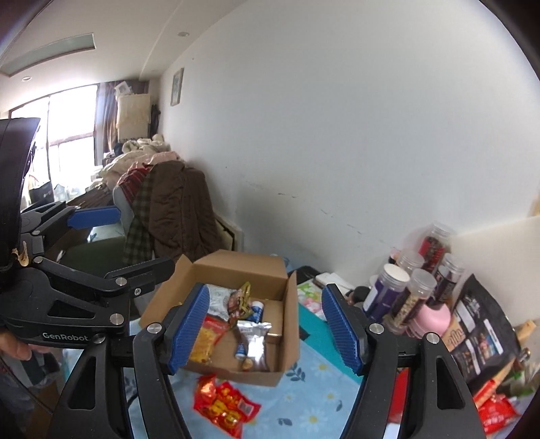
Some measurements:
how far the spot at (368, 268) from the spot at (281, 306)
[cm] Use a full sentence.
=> Measured in 3D, the distance from the spot at (368, 268) to the spot at (281, 306) is 28.4 cm.
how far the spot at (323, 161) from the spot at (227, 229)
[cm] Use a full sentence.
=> Measured in 3D, the distance from the spot at (323, 161) to the spot at (227, 229) is 69.5 cm.
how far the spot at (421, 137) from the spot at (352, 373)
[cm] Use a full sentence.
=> Measured in 3D, the distance from the spot at (421, 137) to the spot at (352, 373) is 55.7 cm.
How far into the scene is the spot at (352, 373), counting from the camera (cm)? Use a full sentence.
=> The spot at (352, 373) is at a depth of 34.0 cm.
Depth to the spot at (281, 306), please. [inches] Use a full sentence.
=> In this image, the depth of the spot at (281, 306) is roughly 18.0 in.
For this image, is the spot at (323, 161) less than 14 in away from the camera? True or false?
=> false
